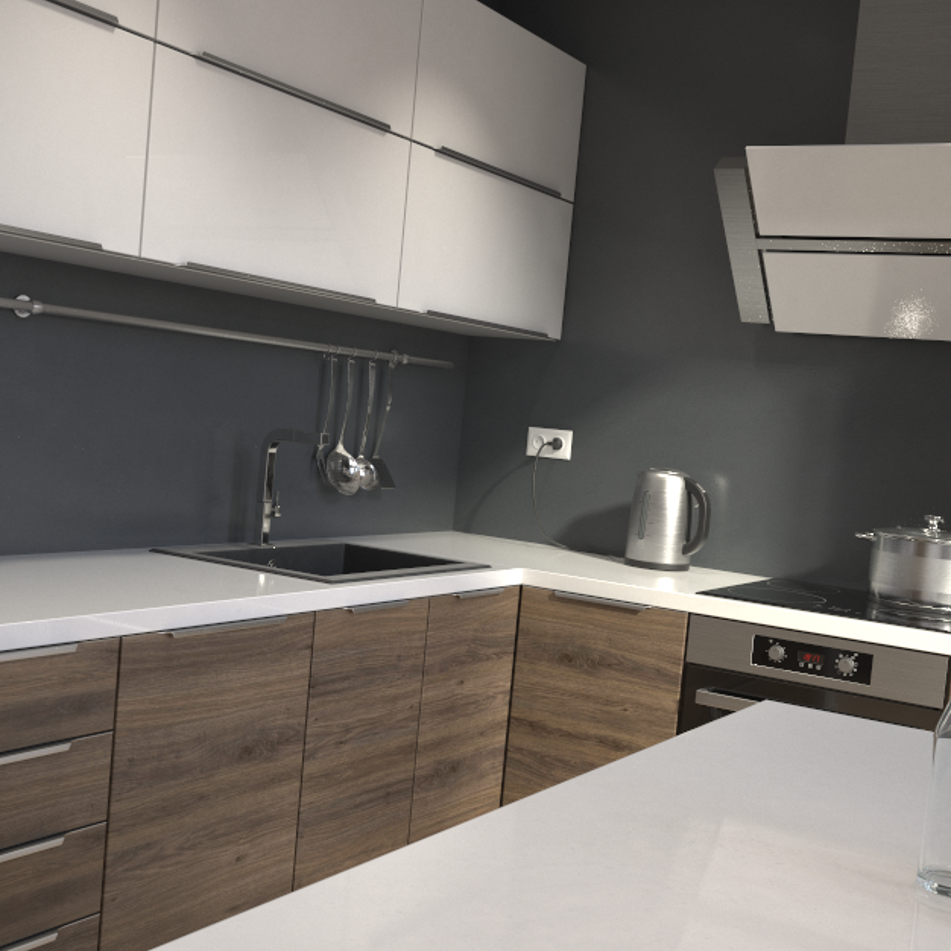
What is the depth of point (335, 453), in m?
3.574
